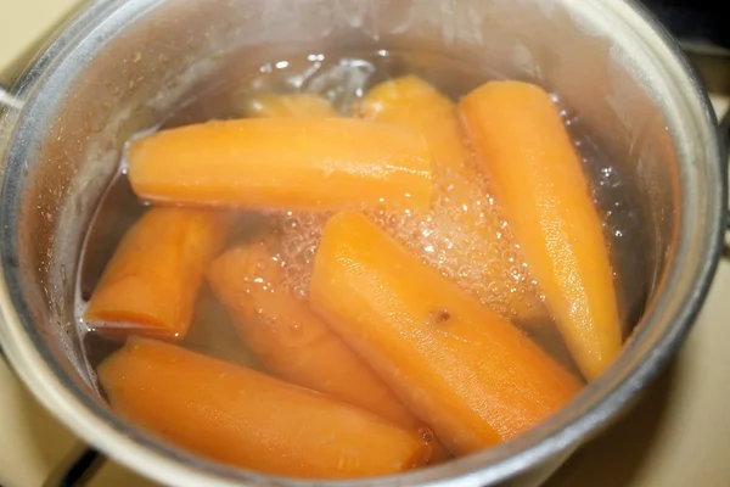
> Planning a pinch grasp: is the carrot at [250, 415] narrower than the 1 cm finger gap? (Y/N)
N
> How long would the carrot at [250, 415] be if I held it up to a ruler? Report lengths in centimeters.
9.5
